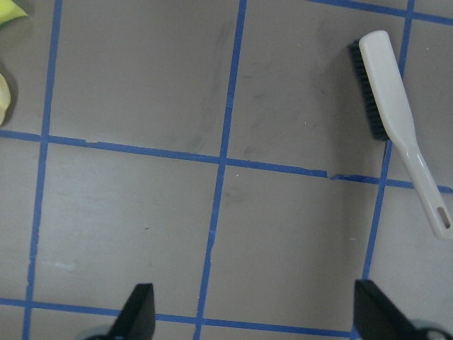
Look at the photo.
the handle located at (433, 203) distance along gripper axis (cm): 25.9
